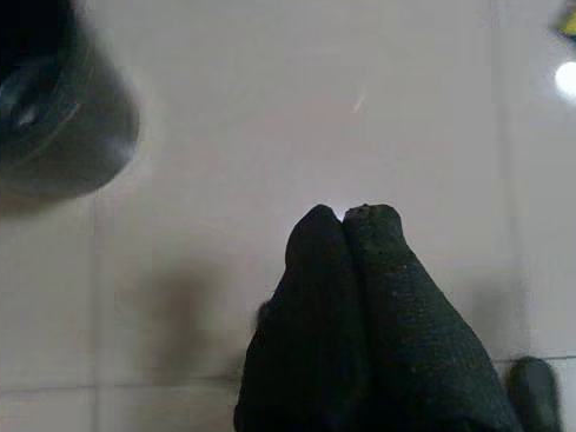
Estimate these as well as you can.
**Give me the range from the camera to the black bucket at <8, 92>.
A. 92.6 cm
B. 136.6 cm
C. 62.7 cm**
C

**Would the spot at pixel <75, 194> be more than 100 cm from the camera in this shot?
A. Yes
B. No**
B

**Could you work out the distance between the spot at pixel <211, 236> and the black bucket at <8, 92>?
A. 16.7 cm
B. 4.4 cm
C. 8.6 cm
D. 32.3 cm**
D

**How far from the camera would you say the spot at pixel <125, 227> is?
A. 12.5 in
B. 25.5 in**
B

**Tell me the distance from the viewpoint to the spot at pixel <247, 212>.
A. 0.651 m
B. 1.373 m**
A

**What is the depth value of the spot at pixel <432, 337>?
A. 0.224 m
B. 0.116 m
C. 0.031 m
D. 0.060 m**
D

